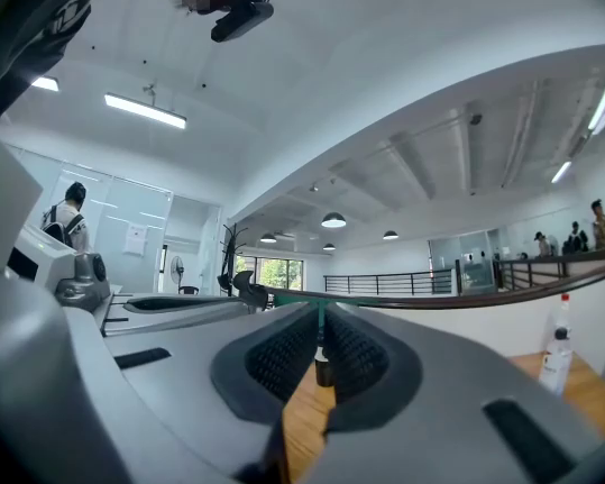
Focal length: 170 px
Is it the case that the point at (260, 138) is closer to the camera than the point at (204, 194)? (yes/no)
yes
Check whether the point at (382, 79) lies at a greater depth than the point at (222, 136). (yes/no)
no
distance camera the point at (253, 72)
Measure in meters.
1.69 metres
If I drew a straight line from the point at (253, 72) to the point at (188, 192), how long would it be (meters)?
2.43 metres
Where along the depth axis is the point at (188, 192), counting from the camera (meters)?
2.96 metres
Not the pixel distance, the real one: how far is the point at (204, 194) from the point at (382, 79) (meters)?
3.42 metres
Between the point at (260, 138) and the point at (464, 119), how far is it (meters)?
3.53 metres
